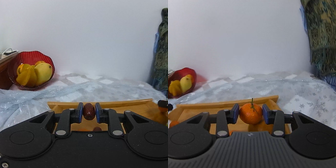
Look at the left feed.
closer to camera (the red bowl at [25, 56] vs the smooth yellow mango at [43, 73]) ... smooth yellow mango
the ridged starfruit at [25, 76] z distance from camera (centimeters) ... 29.2
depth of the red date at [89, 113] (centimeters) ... 12.7
